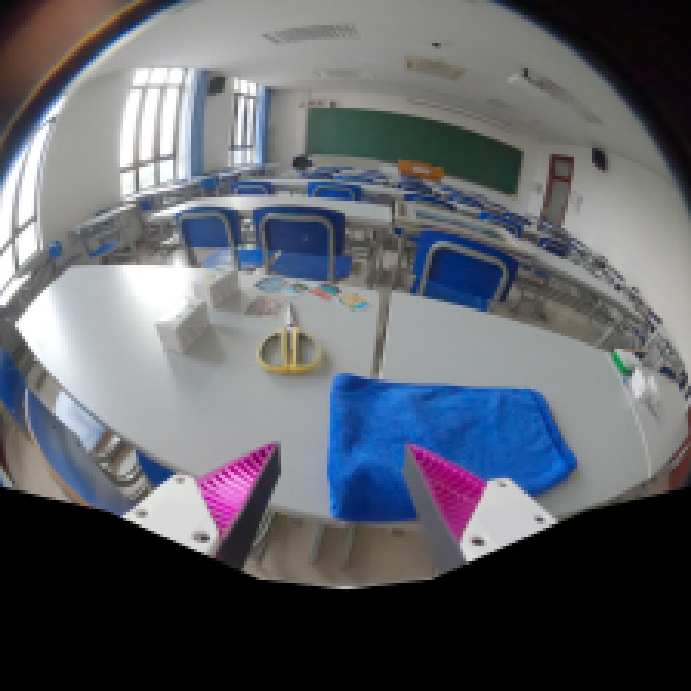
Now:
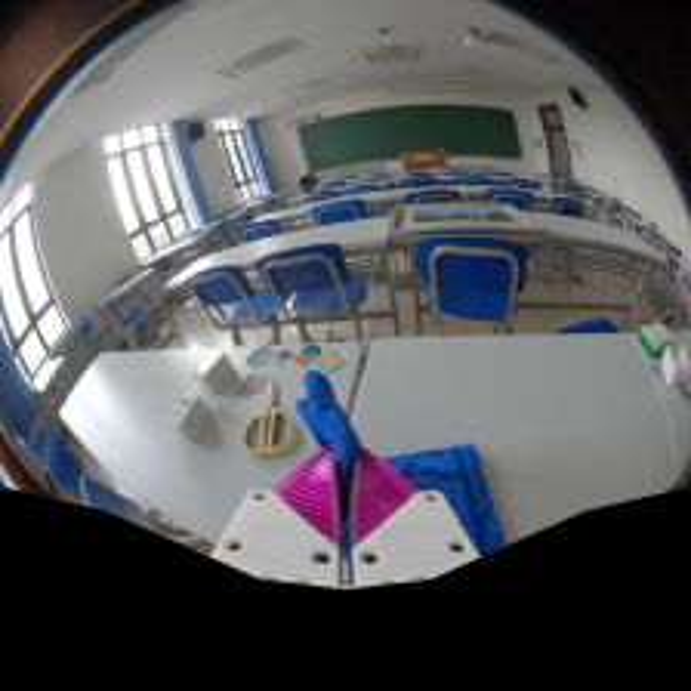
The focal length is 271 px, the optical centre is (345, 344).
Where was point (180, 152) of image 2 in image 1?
[194, 101]
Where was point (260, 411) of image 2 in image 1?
[278, 329]
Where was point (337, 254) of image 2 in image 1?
[341, 223]
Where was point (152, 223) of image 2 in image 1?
[144, 163]
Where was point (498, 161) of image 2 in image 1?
[490, 193]
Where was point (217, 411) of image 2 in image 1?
[218, 326]
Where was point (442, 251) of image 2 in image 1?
[442, 245]
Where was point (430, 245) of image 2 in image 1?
[431, 238]
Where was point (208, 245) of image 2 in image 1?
[190, 196]
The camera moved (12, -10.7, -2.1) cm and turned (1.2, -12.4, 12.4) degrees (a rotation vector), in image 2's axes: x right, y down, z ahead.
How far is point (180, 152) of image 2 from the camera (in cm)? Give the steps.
Same point in image 1: (194, 101)
Lens distortion: too large to triangulate
Depth ≈ 307.8 cm
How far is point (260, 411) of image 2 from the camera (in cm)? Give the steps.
Same point in image 1: (278, 329)
Lens distortion: small
With the camera's turn undone = (278, 329) rotated by (-1.2, 12.4, -12.4) degrees = (337, 343)
Disparity in x = 337 - 260 = 77 px
Pixels from centre = 337 - 345 = -8 px
Depth = (focal length · move right - pixels from centre · move ahead) / disparity = (271 · 12 - (-8) · (-2.1)) / 77 = (3252 - 16.8) / 77 = 3235.2 / 77 = 42.0 cm
